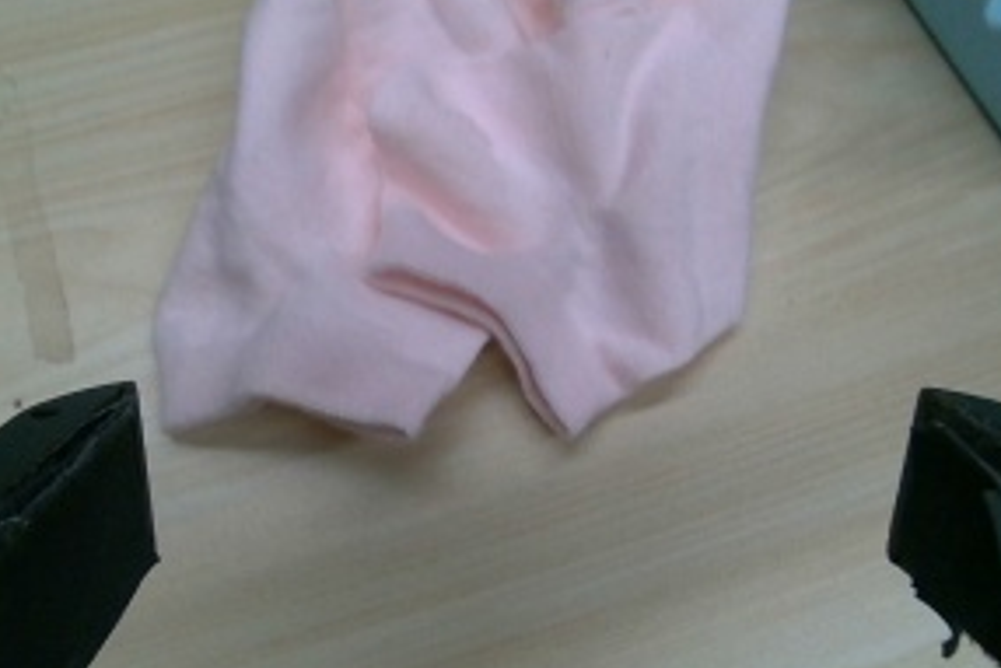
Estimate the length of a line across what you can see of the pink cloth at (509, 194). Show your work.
Real size: about 13.2 cm
Edge pixels: (208, 194), (750, 194)
Apparent size = 750 - 208 = 542 px
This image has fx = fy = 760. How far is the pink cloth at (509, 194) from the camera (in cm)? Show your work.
Depth = focal length * real size / apparent size = 760 * 13.2 / 542 = 18.5 cm
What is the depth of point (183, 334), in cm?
17.3
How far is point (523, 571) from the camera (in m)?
0.17
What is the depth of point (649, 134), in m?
0.19
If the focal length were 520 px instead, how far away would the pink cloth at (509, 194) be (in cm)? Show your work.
Depth = focal length * real size / apparent size = 520 * 13.2 / 542 = 12.7 cm
